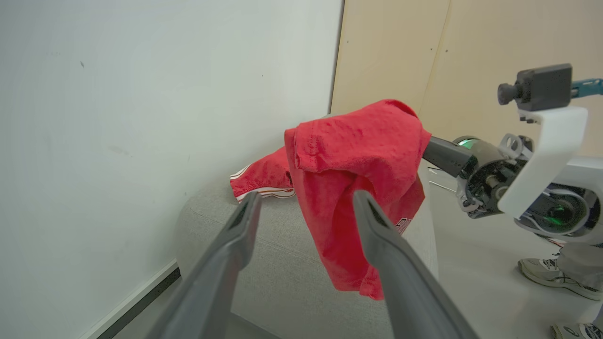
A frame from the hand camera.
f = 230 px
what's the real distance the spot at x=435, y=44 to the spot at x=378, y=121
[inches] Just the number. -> 58.3
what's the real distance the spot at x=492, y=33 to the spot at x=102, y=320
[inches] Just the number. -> 78.4
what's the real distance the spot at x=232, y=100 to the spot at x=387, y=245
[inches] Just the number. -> 30.1
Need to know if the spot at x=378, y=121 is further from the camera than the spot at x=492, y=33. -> no
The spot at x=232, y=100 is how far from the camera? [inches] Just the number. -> 29.2
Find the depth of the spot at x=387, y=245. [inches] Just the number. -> 3.0
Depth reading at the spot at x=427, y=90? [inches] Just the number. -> 55.3
